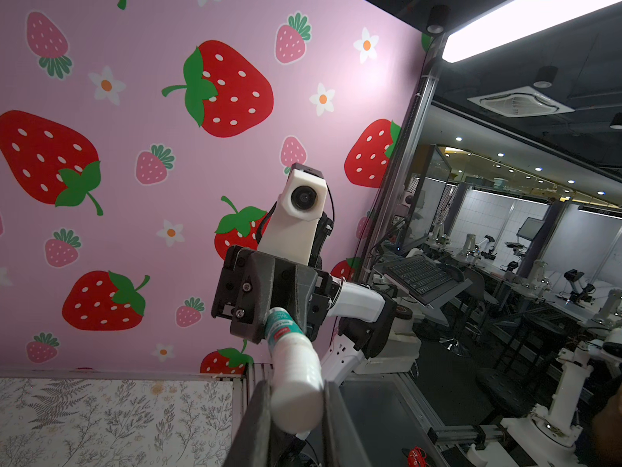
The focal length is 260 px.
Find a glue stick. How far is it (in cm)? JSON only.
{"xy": [296, 381], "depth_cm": 8.2}
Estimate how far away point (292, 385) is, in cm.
8.1
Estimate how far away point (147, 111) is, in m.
0.542
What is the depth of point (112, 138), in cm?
54.4
